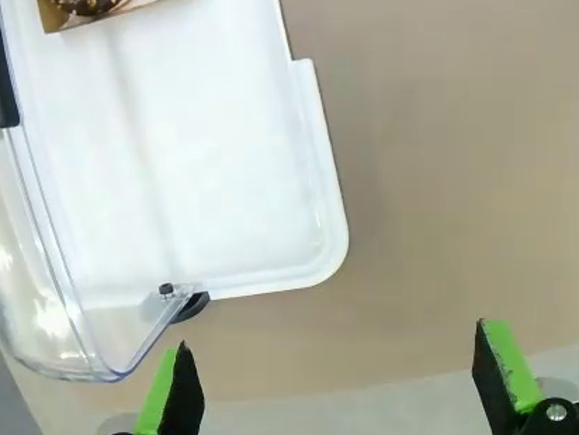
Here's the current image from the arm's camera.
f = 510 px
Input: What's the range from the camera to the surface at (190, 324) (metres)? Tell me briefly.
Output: Approximately 0.477 m.
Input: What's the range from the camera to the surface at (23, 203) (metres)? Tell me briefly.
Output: Approximately 0.243 m.
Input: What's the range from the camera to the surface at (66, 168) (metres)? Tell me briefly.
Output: Approximately 0.437 m.
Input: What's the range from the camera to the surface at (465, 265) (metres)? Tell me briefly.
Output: Approximately 0.428 m.
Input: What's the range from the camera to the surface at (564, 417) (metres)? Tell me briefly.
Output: Approximately 0.087 m.
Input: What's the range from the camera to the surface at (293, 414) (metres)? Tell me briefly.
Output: Approximately 1.193 m.
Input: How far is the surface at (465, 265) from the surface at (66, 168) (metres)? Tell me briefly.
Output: Looks like 0.369 m.
